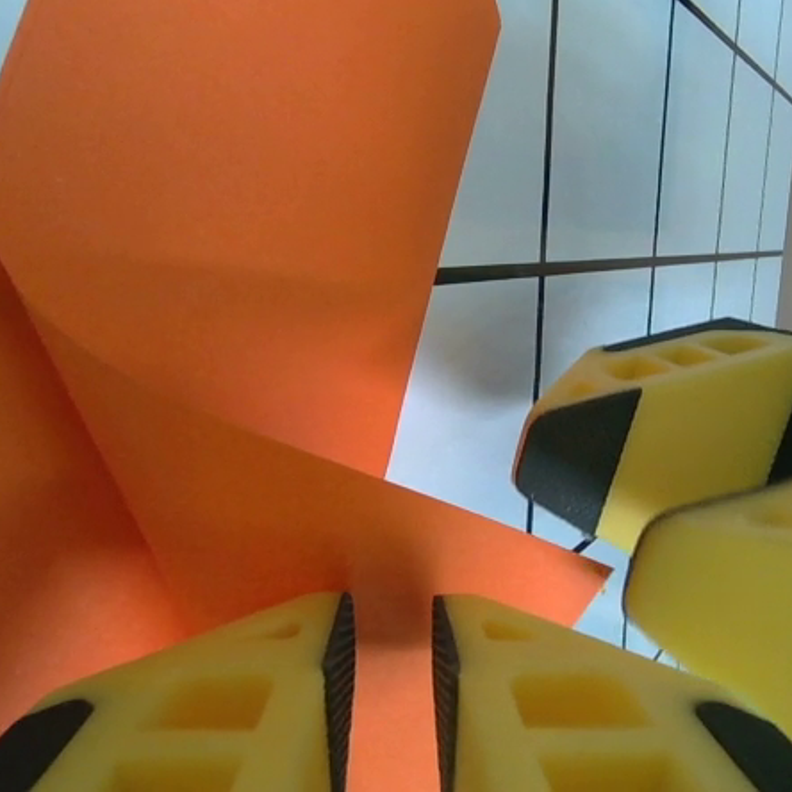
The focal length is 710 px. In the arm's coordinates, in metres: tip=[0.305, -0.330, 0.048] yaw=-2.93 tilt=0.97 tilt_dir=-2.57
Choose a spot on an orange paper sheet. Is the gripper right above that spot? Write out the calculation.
Orange paper sheet: pixel (127, 445)
Going straight down, the gripper lands at: (370, 615)
Gap right in the image ≈ -0.018 m
Gap up in the image ≈ 0.023 m
Image right, in the arm's axes = (cos(yaw), sin(yaw)) = (cos(-2.93), sin(-2.93)) = (-0.978, -0.210)
Image up, in the arm's axes = (-sin(yaw), cos(yaw)) = (0.210, -0.978)
Move = gap right × image right + gap up × image up = -0.018 × (-0.978, -0.210) + 0.023 × (0.210, -0.978) = (0.022, -0.019) m
New position = tip + move = (0.305, -0.330) + (0.022, -0.019) = (0.327, -0.349) m
Length of the move = √(0.022² + (-0.019)²) = 0.029 m
Lined up (within 0.02 m)? 0.029 ≥ 0.02, so no
